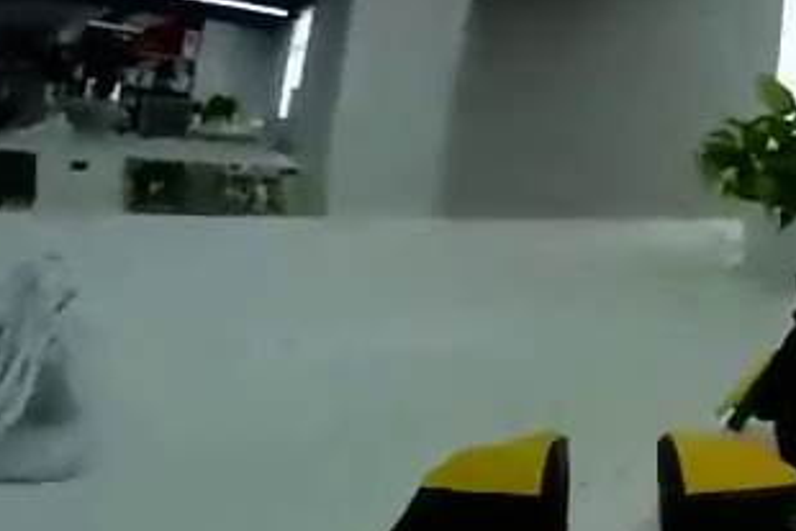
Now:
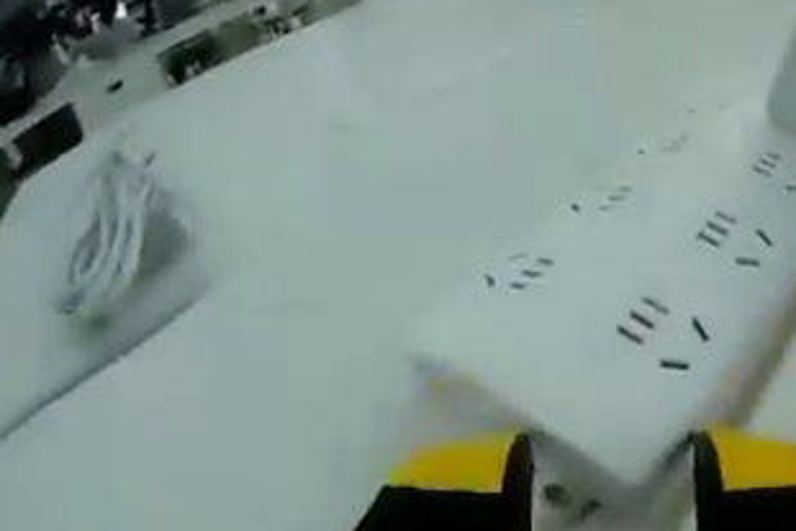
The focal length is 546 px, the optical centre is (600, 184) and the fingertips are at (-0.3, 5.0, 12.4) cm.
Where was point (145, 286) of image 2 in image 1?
[25, 436]
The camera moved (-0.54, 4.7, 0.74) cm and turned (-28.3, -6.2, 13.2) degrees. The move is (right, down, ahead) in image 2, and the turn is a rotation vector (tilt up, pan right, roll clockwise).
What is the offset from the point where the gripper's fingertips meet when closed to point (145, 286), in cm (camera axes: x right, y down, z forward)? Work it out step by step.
Same point in image 1: (25, 436)
Lens distortion: too large to triangulate
Estimated depth: about 21.2 cm
Right of the camera: about -24.5 cm
Down from the camera: about 5.4 cm
Offset = (right, down, depth) - fingertips = (-24.5, 5.4, 21.2) - (-0.3, 5.0, 12.4) = (-24.2, 0.4, 8.8) cm
Would closing now pinch that exact spot? no
